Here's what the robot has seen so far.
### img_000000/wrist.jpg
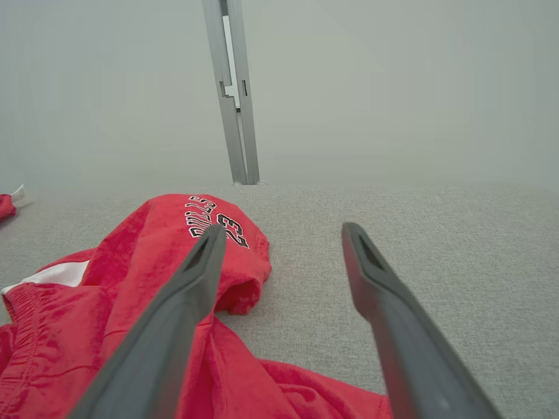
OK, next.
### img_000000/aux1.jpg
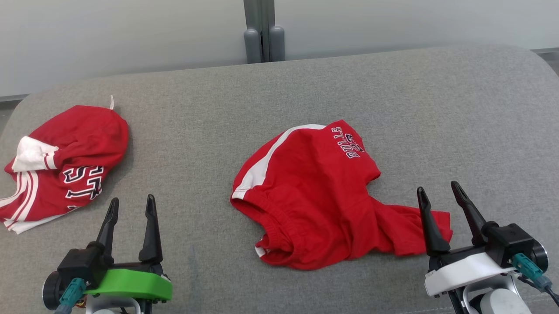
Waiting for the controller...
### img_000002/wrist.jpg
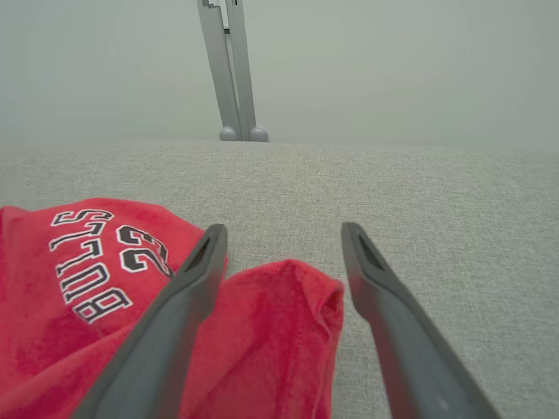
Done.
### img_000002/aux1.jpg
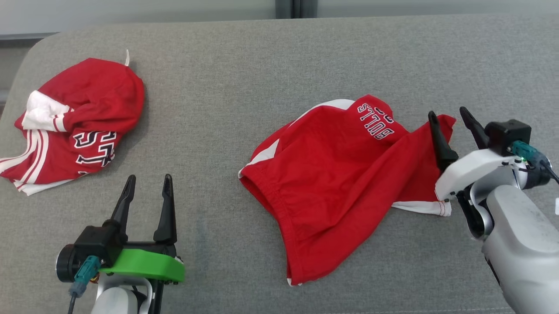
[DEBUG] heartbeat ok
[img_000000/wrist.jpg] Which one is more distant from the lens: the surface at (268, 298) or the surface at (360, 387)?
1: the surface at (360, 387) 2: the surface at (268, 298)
2: the surface at (268, 298)
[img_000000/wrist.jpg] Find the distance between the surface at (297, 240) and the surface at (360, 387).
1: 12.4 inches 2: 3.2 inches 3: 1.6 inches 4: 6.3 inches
4: 6.3 inches
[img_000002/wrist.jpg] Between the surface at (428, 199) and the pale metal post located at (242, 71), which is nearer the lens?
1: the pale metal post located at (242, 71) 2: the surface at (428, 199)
2: the surface at (428, 199)
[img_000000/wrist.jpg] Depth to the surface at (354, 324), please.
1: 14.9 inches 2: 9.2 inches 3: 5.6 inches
2: 9.2 inches
